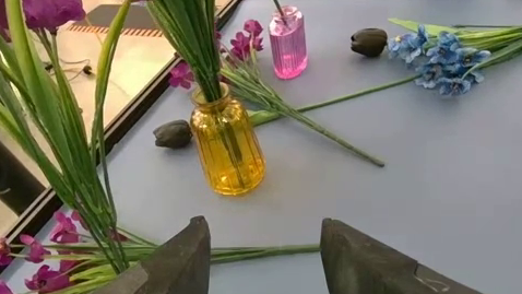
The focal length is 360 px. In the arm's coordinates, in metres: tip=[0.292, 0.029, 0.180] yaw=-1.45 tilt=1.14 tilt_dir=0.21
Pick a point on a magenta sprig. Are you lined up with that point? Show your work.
Magenta sprig: pixel (36, 278)
Going straight down, the gripper lands: below the picture
Offset right in the picture ≈ -0.215 m
Offset up in the picture ≈ 0.087 m
Picture right, in the arm's axes = (cos(yaw), sin(yaw)) = (cos(-1.45), sin(-1.45)) = (0.121, -0.993)
Picture up, in the arm's axes = (-sin(yaw), cos(yaw)) = (0.993, 0.121)
Move = offset right × picture right + offset up × picture up = -0.215 × (0.121, -0.993) + 0.087 × (0.993, 0.121) = (0.060, 0.224) m
New position = tip + move = (0.292, 0.029) + (0.060, 0.224) = (0.352, 0.253) m
Length of the move = √(0.060² + 0.224²) = 0.232 m
Lined up (within 0.02 m)? 0.232 ≥ 0.02, so no
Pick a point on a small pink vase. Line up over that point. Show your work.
Small pink vase: pixel (286, 42)
Going straight down, the gripper lands: below the picture
Offset right in the picture ≈ 0.034 m
Offset up in the picture ≈ 0.382 m
Picture right, in the arm's axes = (cos(yaw), sin(yaw)) = (cos(-1.45), sin(-1.45)) = (0.121, -0.993)
Picture up, in the arm's axes = (-sin(yaw), cos(yaw)) = (0.993, 0.121)
Move = offset right × picture right + offset up × picture up = 0.034 × (0.121, -0.993) + 0.382 × (0.993, 0.121) = (0.383, 0.012) m
New position = tip + move = (0.292, 0.029) + (0.383, 0.012) = (0.675, 0.041) m
Length of the move = √(0.383² + 0.012²) = 0.383 m
Lined up already (within 0.02 m)? 0.383 ≥ 0.02, so no
